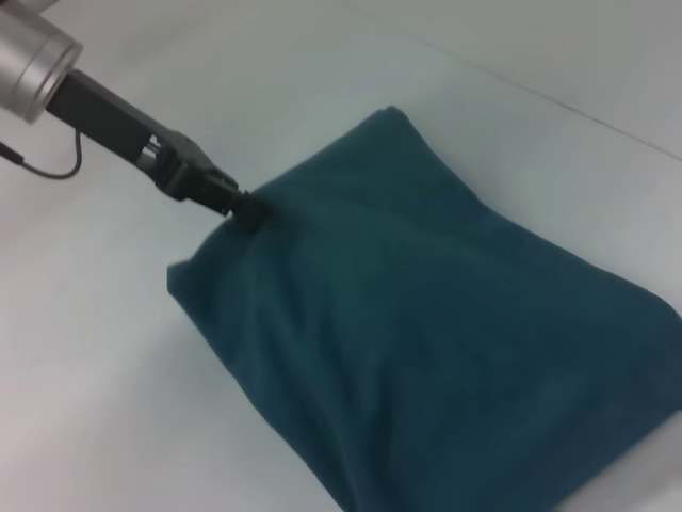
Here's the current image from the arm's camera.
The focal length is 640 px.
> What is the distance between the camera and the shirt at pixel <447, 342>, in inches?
15.8 in
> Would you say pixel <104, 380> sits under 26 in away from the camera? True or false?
true
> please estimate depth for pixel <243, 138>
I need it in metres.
0.569 m
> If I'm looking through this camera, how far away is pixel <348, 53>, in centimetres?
60.6 cm
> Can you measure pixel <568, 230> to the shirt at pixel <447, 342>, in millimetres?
120 mm
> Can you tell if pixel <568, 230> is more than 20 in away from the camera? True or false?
false
